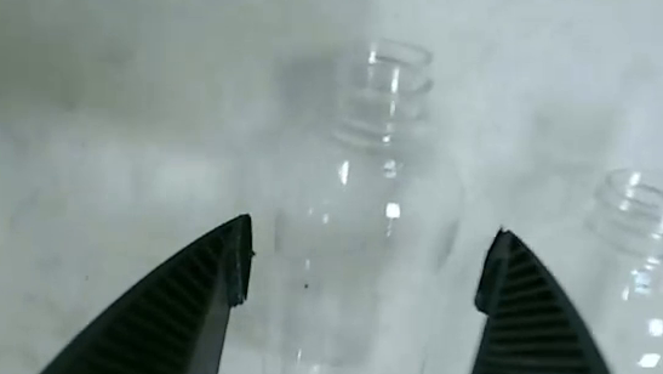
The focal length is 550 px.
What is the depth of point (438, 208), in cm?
14.0
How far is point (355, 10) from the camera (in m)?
0.119
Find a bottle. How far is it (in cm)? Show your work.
Pixel: (372, 191)
Edges: (276, 253), (444, 259)
Size in pixels = √((444 - 276)² + (259 - 253)²) = 168 px
Physical size ≈ 4.6 cm
Distance from the camera = focal length · physical size / size in pixels = 550 · 4.6 / 168 = 15.1 cm
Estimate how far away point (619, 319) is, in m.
0.152
